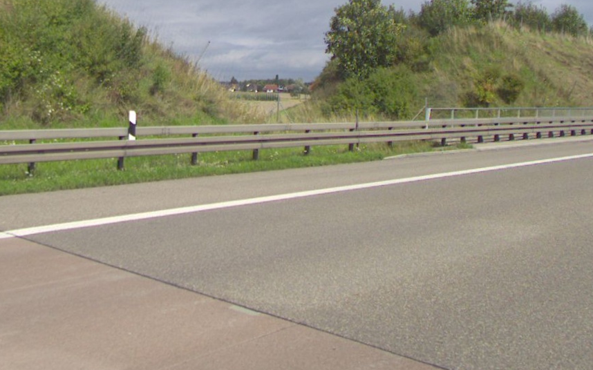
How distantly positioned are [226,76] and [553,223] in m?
16.7

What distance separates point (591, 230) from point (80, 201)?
6591mm

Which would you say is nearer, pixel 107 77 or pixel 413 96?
pixel 107 77

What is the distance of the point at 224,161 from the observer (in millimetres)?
15514

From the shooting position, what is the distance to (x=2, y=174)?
11.5 metres

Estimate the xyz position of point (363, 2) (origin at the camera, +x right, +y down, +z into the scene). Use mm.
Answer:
(5143, -13579, 53724)

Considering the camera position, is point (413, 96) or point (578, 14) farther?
point (578, 14)

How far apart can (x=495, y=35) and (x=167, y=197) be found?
5030 centimetres

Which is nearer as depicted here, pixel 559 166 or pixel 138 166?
pixel 138 166

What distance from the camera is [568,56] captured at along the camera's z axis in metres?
58.7

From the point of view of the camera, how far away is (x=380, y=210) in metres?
9.94

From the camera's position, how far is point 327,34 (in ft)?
180

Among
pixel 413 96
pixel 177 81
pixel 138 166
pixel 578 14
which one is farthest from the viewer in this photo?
pixel 578 14

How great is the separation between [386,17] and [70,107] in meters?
40.4

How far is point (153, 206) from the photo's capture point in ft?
31.3

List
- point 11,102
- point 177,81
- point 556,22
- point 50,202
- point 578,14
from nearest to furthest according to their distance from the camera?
point 50,202 < point 11,102 < point 177,81 < point 556,22 < point 578,14

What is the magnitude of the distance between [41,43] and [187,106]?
16.7ft

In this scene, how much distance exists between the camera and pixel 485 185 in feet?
43.7

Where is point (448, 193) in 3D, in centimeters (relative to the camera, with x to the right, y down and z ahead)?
(243, 11, 1202)

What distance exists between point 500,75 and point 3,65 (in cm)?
4207

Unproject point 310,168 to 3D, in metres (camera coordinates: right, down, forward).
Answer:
(0.27, -0.38, 15.92)

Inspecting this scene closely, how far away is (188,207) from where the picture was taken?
9933 mm

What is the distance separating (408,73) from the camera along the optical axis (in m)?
52.3
